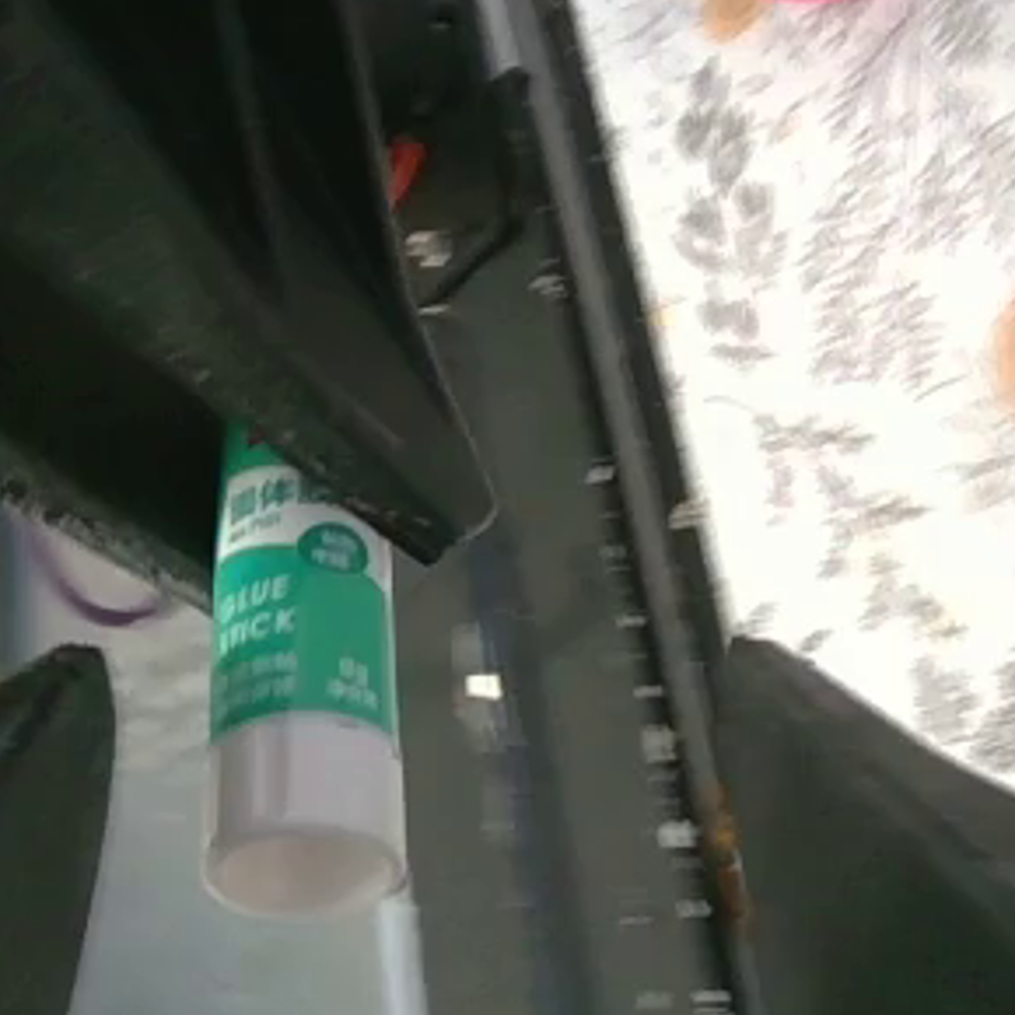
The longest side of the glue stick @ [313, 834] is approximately 1.8 inches.
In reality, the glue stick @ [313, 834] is 0.7 inches wide.
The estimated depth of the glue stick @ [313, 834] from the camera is 5.5 inches.
